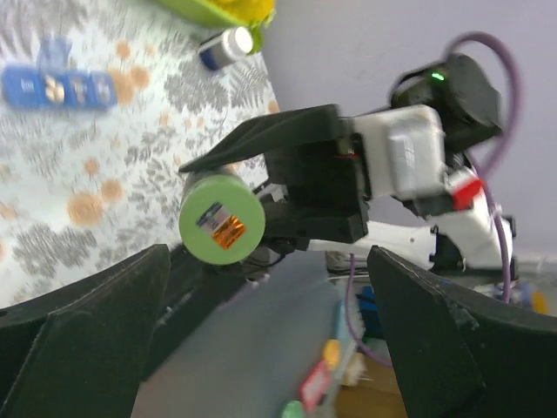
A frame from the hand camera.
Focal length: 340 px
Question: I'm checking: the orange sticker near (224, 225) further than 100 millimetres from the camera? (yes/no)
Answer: yes

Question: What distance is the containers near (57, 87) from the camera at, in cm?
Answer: roughly 37.7 centimetres

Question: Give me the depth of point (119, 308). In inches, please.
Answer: roughly 4.0 inches

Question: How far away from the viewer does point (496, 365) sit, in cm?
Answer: roughly 6.5 centimetres

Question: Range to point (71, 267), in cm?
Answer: roughly 39.3 centimetres

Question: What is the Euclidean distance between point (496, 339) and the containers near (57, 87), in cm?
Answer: roughly 45.2 centimetres

